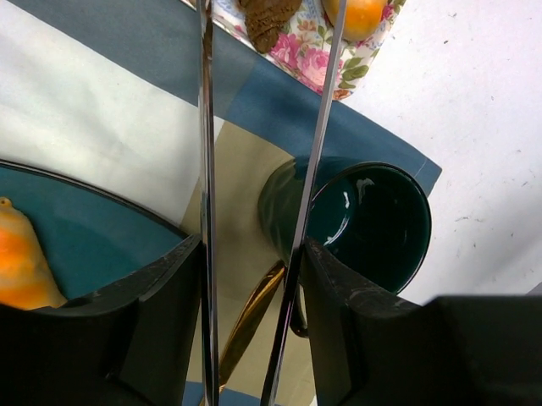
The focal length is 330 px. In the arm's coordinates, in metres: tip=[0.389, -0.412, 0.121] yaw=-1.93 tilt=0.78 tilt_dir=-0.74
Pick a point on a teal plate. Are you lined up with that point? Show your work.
Teal plate: pixel (96, 237)
Going straight down, the gripper lands at: (212, 207)
Offset right in the picture ~ -0.075 m
Offset up in the picture ~ -0.012 m
Picture right, in the arm's axes = (cos(yaw), sin(yaw)) = (cos(-1.93), sin(-1.93)) = (-0.352, -0.936)
Picture up, in the arm's axes = (-sin(yaw), cos(yaw)) = (0.936, -0.352)
Move = offset right * picture right + offset up * picture up = -0.075 * (-0.352, -0.936) + (-0.012) * (0.936, -0.352) = (0.015, 0.074) m
Target = tip + move = (0.389, -0.412) + (0.015, 0.074) = (0.404, -0.338) m
Length of the move = sqrt(0.015**2 + 0.074**2) = 0.076 m
Lined up (within 0.02 m)? 0.076 >= 0.02, so no
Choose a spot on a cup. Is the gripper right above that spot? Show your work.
Cup: pixel (369, 216)
Going straight down, the gripper lands at: (212, 207)
Offset right in the picture ~ 0.111 m
Offset up in the picture ~ -0.008 m
Picture right, in the arm's axes = (cos(yaw), sin(yaw)) = (cos(-1.93), sin(-1.93)) = (-0.352, -0.936)
Picture up, in the arm's axes = (-sin(yaw), cos(yaw)) = (0.936, -0.352)
Move = offset right * picture right + offset up * picture up = 0.111 * (-0.352, -0.936) + (-0.008) * (0.936, -0.352) = (-0.047, -0.101) m
Target = tip + move = (0.389, -0.412) + (-0.047, -0.101) = (0.342, -0.513) m
Length of the move = sqrt((-0.047)**2 + (-0.101)**2) = 0.111 m
Lined up (within 0.02 m)? 0.111 >= 0.02, so no
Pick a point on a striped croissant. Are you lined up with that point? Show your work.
Striped croissant: pixel (29, 288)
Going straight down, the gripper lands at: (212, 207)
Offset right in the picture ~ -0.110 m
Offset up in the picture ~ -0.034 m
Picture right, in the arm's axes = (cos(yaw), sin(yaw)) = (cos(-1.93), sin(-1.93)) = (-0.352, -0.936)
Picture up, in the arm's axes = (-sin(yaw), cos(yaw)) = (0.936, -0.352)
Move = offset right * picture right + offset up * picture up = -0.110 * (-0.352, -0.936) + (-0.034) * (0.936, -0.352) = (0.007, 0.115) m
Target = tip + move = (0.389, -0.412) + (0.007, 0.115) = (0.396, -0.297) m
Length of the move = sqrt(0.007**2 + 0.115**2) = 0.115 m
Lined up (within 0.02 m)? 0.115 >= 0.02, so no
